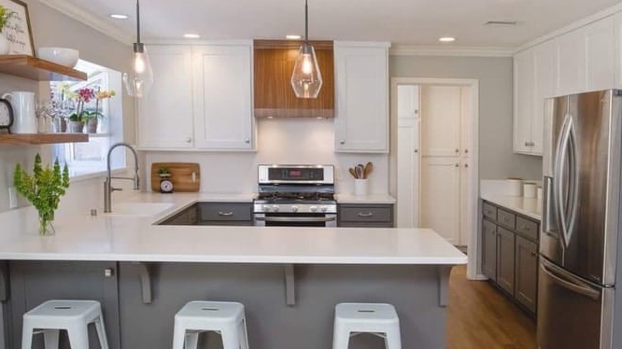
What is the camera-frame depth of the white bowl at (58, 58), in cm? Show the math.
Opposite edges: (37, 49), (78, 60)
Real size parallel to the image plane ≈ 21.0 cm
Apparent size = √((78 − 37)² + (60 − 49)²) = 42 px
Focal length ≈ 600 px
Depth = focal length × real size / apparent size = 600 × 21.0 / 42 = 300.0 cm
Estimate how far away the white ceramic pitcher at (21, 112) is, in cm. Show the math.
Opposite edges: (19, 91), (19, 133)
Real size parallel to the image plane ≈ 19.7 cm
Apparent size = 133 − 91 = 42 px
Depth = focal length × real size / apparent size = 600 × 19.7 / 42 = 281.4 cm
